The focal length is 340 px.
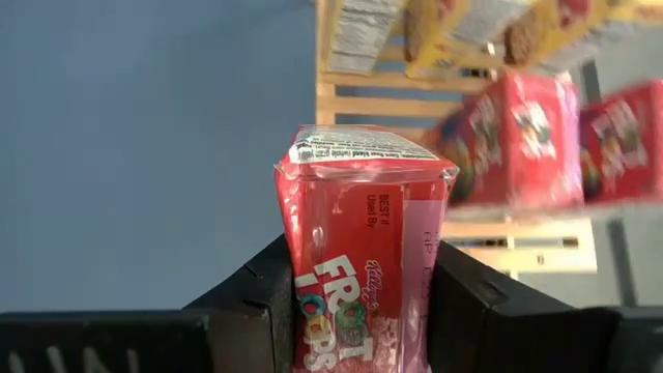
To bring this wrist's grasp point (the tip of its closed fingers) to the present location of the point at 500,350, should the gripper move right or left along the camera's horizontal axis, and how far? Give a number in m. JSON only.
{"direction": "right", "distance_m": 0.019}

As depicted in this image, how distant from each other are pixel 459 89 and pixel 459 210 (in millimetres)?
140

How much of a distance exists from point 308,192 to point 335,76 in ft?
0.824

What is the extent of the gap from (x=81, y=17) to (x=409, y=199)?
57.7 centimetres

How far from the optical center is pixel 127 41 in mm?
464

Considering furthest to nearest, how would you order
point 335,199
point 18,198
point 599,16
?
point 18,198 > point 599,16 > point 335,199

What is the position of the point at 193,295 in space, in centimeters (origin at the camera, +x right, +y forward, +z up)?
(-16.4, 41.3, -13.3)

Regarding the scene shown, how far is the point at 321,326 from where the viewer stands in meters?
0.078

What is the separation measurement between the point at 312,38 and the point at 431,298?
493mm

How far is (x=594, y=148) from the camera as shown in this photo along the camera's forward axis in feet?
0.742

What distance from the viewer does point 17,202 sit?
406mm

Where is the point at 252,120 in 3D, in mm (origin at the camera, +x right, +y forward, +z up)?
(-103, 466, 91)

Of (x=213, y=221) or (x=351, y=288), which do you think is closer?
(x=351, y=288)

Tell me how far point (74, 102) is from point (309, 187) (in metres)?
0.501

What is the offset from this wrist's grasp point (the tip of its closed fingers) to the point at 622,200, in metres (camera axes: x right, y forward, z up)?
(0.168, 0.093, 0.010)

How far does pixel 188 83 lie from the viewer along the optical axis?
0.465 m

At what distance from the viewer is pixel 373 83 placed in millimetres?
308

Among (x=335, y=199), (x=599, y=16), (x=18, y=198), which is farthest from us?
(x=18, y=198)

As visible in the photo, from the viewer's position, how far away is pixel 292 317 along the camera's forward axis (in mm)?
78

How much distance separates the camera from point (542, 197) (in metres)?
0.173

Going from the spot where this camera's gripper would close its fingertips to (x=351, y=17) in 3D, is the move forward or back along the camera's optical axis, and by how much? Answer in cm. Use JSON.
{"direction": "forward", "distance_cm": 12.4}

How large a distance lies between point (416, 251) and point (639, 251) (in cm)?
181.1

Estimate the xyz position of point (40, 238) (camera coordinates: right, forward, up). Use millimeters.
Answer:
(-345, 403, -62)

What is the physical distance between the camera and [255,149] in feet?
1.502

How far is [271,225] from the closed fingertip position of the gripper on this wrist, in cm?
34.3

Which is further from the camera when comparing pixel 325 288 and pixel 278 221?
pixel 278 221
